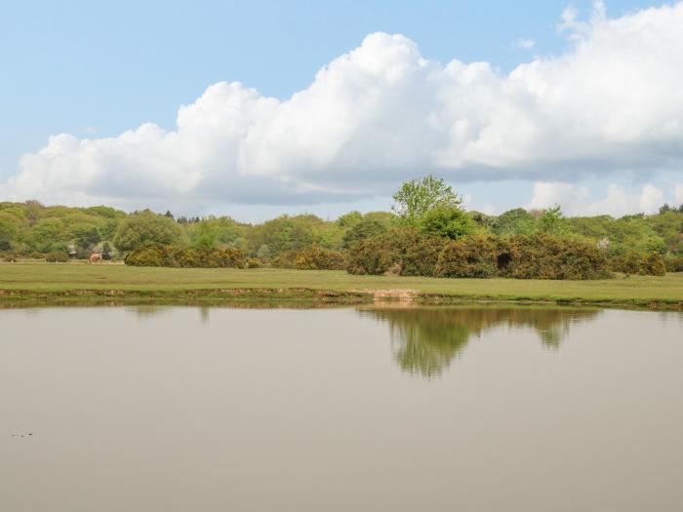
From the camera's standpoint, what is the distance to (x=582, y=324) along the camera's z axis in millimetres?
28016

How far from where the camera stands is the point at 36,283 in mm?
41375

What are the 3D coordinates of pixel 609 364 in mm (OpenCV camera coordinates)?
(6453, 2609, 18406)

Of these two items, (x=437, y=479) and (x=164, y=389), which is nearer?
(x=437, y=479)

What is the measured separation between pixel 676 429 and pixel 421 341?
1025 centimetres

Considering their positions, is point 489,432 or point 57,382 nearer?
point 489,432

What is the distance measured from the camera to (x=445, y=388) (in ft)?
49.2

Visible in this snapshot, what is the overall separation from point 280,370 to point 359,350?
11.9 feet

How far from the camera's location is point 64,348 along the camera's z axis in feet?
64.1

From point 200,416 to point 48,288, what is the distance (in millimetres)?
28519

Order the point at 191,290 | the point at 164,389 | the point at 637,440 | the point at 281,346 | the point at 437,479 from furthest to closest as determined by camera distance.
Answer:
the point at 191,290 > the point at 281,346 > the point at 164,389 > the point at 637,440 > the point at 437,479

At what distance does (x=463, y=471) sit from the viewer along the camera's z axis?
33.1 ft

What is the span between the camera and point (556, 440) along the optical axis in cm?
1155

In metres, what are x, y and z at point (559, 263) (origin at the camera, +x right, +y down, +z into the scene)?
(15.68, 0.56, 54.94)

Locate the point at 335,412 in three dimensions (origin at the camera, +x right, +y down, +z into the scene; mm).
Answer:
(-108, 2666, 13047)

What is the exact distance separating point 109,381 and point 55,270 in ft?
131

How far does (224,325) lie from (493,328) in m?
9.18

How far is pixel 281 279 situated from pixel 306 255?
73.2ft

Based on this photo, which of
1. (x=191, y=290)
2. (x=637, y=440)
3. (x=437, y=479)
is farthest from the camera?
(x=191, y=290)

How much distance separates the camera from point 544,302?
39219 millimetres

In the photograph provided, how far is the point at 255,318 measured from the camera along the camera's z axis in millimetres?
28469

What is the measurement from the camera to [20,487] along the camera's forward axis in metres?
9.45
